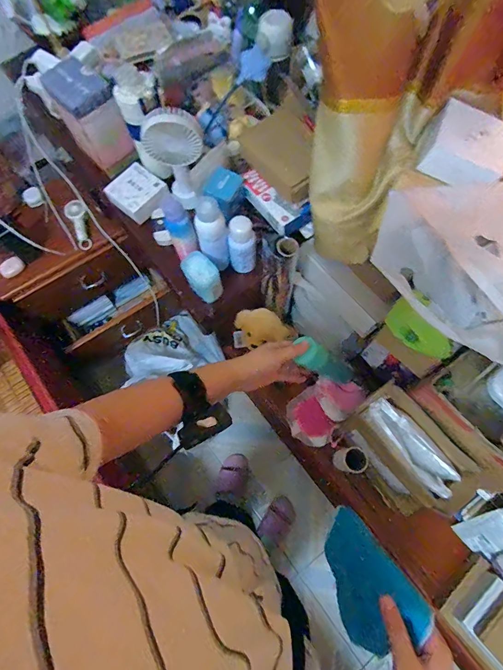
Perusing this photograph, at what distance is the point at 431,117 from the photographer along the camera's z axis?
51.6 centimetres

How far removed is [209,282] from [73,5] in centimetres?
80.7

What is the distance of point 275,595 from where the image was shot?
1.477 ft

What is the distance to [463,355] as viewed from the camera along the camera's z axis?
1.743 feet

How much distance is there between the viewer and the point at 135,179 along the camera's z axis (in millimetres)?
747

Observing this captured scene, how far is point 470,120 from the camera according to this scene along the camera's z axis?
50.8 cm

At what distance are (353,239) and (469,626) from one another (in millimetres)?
678

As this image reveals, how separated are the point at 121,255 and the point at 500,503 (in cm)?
111.8

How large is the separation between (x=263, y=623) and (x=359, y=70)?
25.10 inches

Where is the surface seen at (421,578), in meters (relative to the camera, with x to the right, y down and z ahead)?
(0.336, 0.482, 0.716)

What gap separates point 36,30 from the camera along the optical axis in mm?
895

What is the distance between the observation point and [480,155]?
1.622 feet

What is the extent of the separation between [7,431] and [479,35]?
64.7 centimetres

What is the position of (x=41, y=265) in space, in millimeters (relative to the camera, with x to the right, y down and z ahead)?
(-586, -195, 1013)

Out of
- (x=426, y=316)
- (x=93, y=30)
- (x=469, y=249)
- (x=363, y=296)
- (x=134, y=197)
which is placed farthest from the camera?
(x=93, y=30)

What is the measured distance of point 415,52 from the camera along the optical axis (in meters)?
0.452

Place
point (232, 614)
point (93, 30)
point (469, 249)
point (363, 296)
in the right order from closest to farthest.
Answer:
point (232, 614) → point (469, 249) → point (363, 296) → point (93, 30)

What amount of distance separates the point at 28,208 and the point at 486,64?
1156 millimetres

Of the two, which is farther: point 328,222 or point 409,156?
point 328,222

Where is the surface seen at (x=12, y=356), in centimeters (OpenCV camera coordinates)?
(-60.8, 5.6, 92.0)

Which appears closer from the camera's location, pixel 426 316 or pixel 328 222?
pixel 426 316

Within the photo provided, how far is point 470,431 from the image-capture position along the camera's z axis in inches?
21.74

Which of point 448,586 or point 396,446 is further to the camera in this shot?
point 448,586
